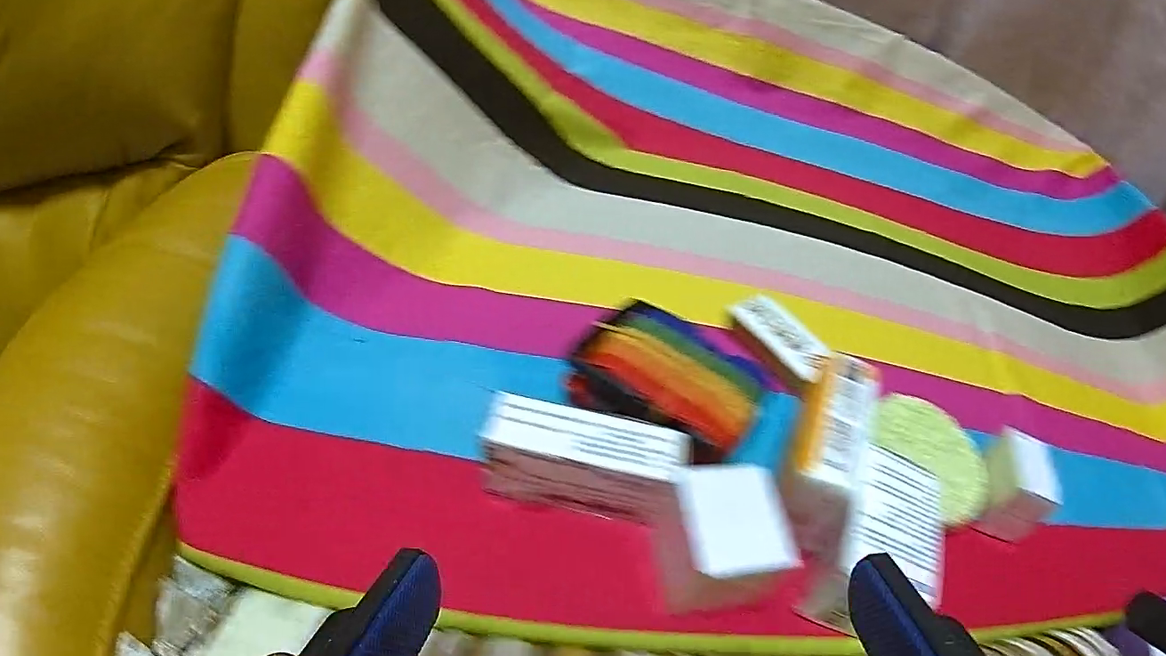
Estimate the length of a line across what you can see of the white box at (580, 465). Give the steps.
True size ≈ 3.8 cm
Opposite edges: (572, 506), (592, 411)
Size in the image = √((592 − 572)² + (506 − 411)²) = 97 px
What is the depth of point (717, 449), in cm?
21.3
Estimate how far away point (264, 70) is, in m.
0.28
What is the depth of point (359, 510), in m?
0.19
